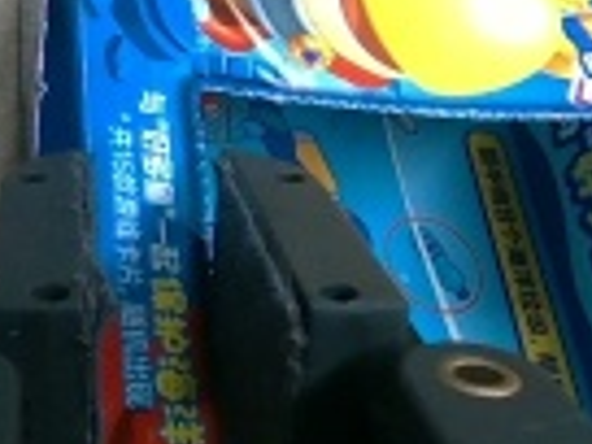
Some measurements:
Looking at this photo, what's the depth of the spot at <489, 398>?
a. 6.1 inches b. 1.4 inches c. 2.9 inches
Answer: c. 2.9 inches
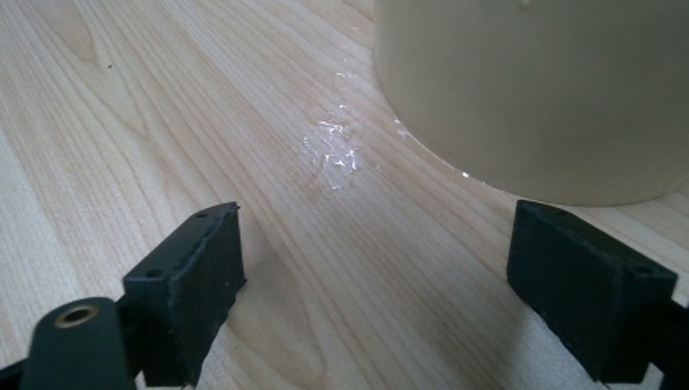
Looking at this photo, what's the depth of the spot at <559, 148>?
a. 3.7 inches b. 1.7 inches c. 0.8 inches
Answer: a. 3.7 inches
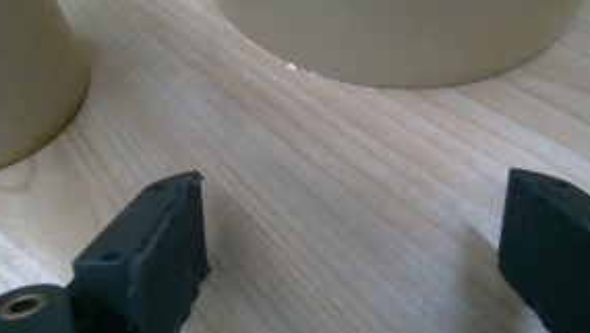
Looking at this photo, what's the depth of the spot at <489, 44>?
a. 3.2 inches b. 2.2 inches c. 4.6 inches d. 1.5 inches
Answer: c. 4.6 inches
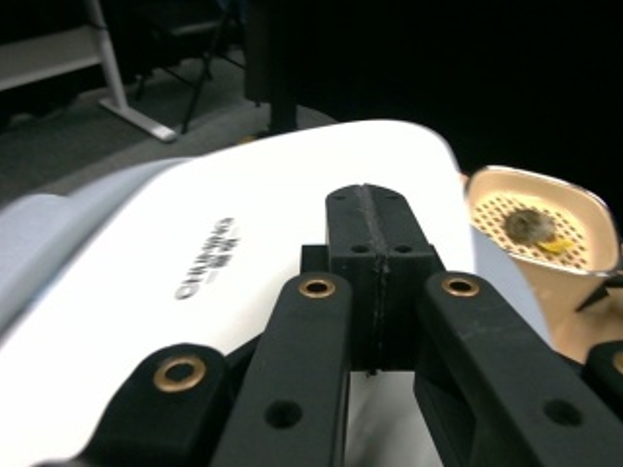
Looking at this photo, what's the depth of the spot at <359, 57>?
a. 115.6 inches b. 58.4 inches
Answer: b. 58.4 inches
